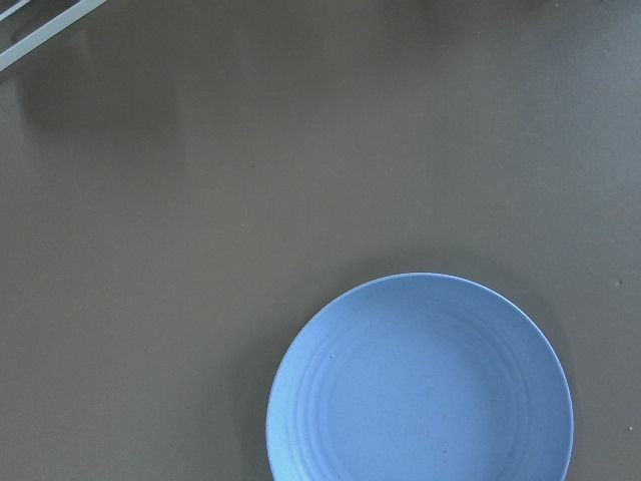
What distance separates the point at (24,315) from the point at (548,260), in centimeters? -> The distance is about 41.3 cm.
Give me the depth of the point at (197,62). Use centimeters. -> 36.8 cm from the camera.
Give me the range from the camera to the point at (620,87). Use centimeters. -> I'd say 37.6 cm.
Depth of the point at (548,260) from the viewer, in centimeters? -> Roughly 37.2 cm from the viewpoint.
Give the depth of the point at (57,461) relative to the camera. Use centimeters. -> It's about 35.7 cm away.
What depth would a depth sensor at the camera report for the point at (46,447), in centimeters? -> Depth: 35.7 cm.
